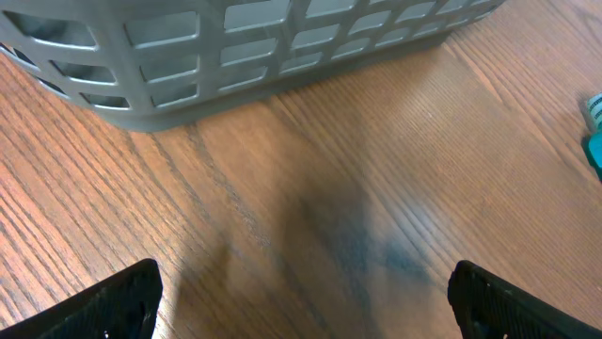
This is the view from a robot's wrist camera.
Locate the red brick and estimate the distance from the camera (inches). I can't tell, because I don't see any red brick.
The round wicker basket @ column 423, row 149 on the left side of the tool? I can't see the round wicker basket here.
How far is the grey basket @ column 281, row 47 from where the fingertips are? Approximately 4 inches
